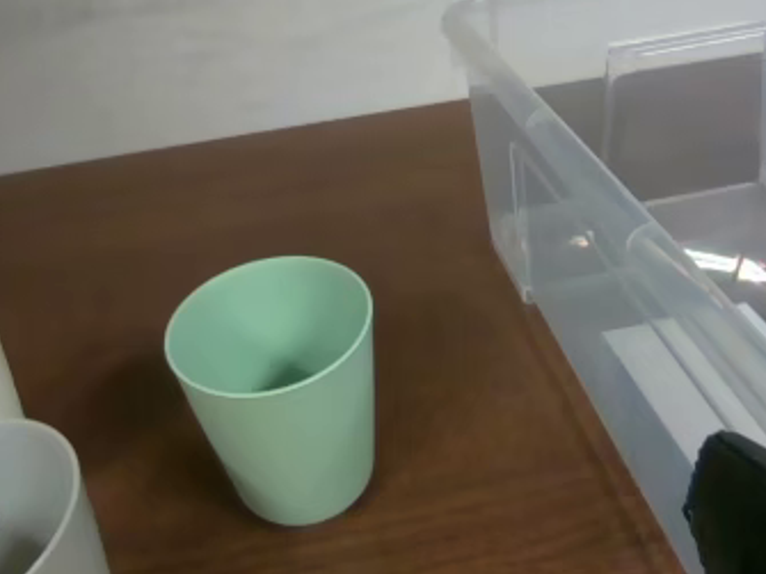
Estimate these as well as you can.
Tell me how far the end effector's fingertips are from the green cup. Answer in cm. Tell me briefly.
The green cup is 22 centimetres away.
